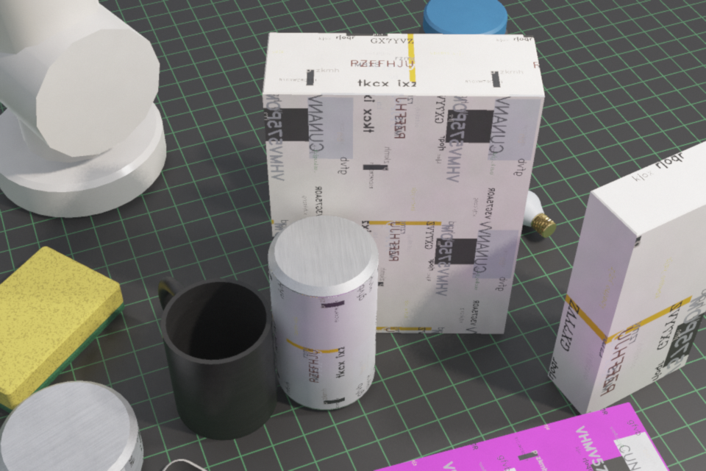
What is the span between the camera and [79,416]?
0.652m

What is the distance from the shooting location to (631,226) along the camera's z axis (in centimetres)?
57.3

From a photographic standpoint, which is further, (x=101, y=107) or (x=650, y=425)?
(x=101, y=107)

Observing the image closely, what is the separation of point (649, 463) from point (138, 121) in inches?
17.33

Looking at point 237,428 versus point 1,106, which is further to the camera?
point 1,106

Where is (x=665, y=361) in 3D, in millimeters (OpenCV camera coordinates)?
(207, 84, 702)

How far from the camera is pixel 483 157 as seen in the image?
62.3cm

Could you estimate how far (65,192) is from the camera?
79.6 cm

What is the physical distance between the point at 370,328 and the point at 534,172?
0.265 meters

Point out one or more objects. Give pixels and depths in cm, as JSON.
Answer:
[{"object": "mug", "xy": [218, 334], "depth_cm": 70.5}, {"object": "can", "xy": [324, 310], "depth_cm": 62.0}]

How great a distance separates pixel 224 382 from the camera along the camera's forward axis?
637 mm

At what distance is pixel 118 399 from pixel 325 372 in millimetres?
130

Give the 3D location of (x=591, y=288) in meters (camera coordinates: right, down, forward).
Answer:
(0.142, 0.031, 0.628)

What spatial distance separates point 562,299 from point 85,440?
1.136 feet

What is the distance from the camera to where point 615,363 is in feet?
2.171

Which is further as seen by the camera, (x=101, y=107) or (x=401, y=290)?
(x=101, y=107)

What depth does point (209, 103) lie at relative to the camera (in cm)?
91.7

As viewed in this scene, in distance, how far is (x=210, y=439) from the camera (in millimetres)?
682
